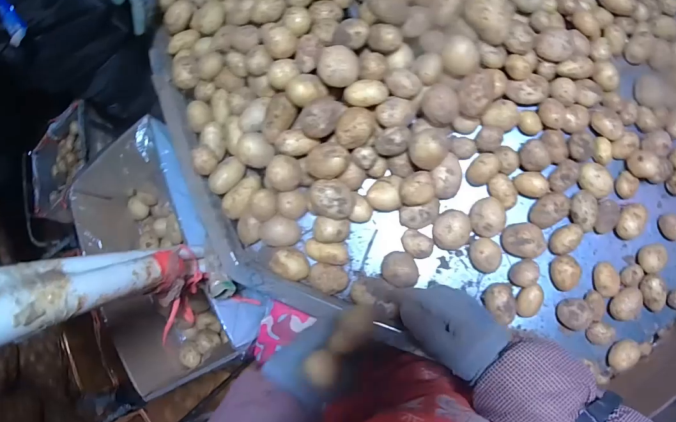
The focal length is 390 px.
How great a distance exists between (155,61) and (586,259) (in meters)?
0.762

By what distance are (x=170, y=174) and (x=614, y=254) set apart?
2.314 ft

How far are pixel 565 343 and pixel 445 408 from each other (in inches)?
9.97

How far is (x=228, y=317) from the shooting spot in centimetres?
55.3

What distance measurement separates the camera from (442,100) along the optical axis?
448 millimetres

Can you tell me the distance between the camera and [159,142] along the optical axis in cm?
61.4

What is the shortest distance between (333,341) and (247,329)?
0.690 feet

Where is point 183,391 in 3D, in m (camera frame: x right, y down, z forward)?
(-0.484, 0.496, 0.997)

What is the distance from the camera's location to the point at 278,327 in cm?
55.4

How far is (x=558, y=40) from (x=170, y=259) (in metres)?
0.553

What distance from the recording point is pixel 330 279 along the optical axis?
0.522 meters

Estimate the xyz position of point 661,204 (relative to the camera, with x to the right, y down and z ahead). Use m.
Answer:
(0.506, -0.015, 0.469)

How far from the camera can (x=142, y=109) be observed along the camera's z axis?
922 millimetres

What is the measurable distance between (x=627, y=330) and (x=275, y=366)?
50.8 centimetres

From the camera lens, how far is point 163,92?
57.3cm

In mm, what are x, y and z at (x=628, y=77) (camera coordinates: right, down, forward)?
(471, -239, 501)

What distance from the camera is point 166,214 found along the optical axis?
0.780 m

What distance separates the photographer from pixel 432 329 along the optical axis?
1.269ft
